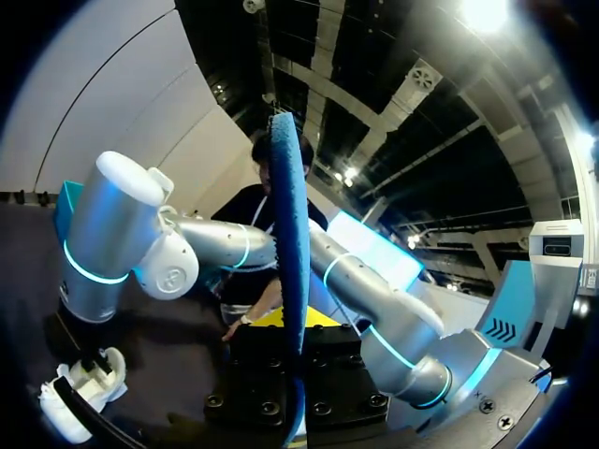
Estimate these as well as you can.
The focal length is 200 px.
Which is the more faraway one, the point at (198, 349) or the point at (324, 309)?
the point at (324, 309)
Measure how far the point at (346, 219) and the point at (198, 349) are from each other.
about 177 cm
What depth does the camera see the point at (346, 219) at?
about 199 cm
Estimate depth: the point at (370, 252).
about 174 cm
